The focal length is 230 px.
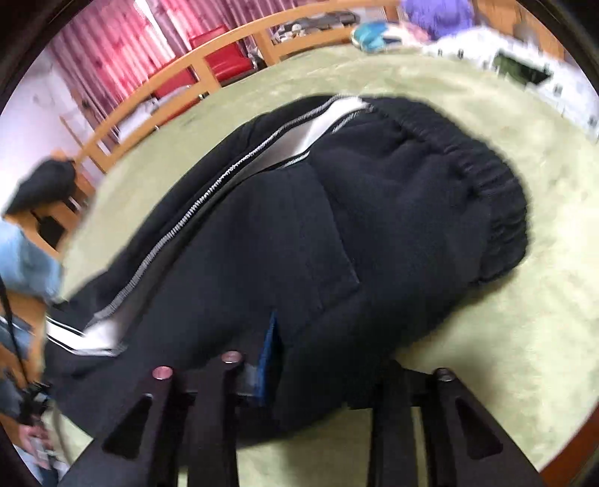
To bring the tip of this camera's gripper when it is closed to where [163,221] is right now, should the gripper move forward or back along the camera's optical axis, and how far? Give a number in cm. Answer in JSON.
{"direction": "forward", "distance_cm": 2.4}

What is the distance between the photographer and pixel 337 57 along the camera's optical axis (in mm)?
593

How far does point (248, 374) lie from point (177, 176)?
0.447 metres

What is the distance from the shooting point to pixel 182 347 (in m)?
0.122

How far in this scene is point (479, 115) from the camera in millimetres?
222

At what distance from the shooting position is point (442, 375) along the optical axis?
65mm

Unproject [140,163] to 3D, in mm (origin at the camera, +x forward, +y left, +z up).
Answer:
(619, 576, 326)

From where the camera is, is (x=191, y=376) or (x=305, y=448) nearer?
(x=191, y=376)

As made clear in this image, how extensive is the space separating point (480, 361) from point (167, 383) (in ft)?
0.537

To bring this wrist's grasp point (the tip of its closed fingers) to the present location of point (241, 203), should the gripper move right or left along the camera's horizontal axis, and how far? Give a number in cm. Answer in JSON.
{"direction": "left", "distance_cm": 4.3}

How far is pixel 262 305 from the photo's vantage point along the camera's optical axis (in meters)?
0.119

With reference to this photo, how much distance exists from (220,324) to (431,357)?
5.03 inches

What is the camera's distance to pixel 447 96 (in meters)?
0.269

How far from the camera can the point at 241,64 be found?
119.9 cm

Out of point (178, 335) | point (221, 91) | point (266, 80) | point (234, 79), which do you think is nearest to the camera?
point (178, 335)

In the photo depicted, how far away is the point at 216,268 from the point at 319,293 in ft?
0.229

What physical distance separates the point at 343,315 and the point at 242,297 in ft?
0.194

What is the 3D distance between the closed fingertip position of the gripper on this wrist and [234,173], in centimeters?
11.3

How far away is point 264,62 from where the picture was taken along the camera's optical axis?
4.118 ft

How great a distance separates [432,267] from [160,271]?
6.94 inches

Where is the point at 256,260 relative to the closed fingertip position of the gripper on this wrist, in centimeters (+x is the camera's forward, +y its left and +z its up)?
(0.1, 2.8, 3.4)

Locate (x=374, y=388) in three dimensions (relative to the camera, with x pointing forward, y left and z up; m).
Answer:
(0.073, -0.026, -0.049)

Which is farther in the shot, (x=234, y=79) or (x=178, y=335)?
(x=234, y=79)

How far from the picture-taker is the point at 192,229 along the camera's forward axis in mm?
155

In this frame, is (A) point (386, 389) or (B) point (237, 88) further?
(B) point (237, 88)

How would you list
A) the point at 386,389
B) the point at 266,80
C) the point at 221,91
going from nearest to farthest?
1. the point at 386,389
2. the point at 266,80
3. the point at 221,91

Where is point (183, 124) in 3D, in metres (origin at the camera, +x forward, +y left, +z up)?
(0.633, 0.420, 0.455)
